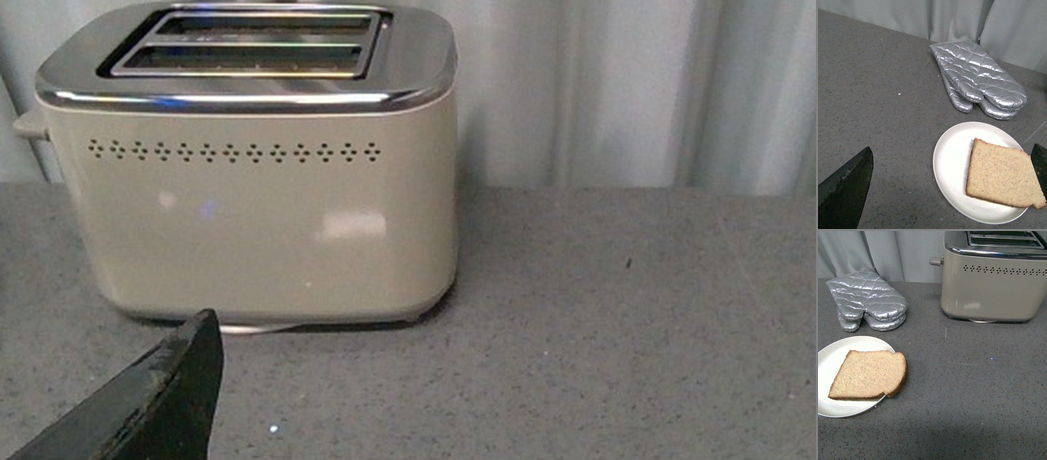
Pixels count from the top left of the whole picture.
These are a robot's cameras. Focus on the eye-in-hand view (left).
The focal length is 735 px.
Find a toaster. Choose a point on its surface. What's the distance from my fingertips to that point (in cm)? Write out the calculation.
Where the fingertips would meet: at (505, 330), depth: about 10.0 cm
Toaster: at (270, 182), depth: about 42.9 cm
Forward = object depth - fingertip depth = 42.9 - 10.0 = 32.9 cm
Right of the fingertips: about -11.1 cm
Down from the fingertips: about -1.2 cm
Distance = sqrt(forward^2 + right^2 + down^2) = sqrt(32.9^2 + (-11.1)^2 + (-1.2)^2) = 34.7 cm
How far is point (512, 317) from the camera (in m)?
0.52
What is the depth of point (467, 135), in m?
0.66
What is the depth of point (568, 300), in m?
0.53
